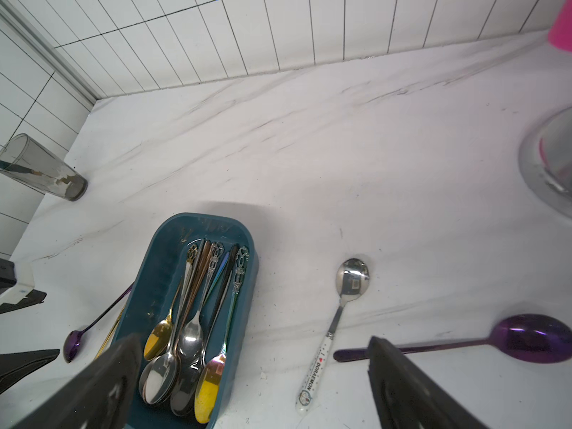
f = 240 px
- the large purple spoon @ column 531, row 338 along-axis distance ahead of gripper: 8.9 centimeters
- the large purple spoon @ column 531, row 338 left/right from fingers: 25.5 centimeters to the right
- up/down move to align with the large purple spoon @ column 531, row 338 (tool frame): 10.5 centimeters down
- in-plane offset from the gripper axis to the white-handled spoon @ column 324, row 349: 8.3 centimeters to the right and 16.8 centimeters down
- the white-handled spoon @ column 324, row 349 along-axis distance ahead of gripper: 12.4 centimeters
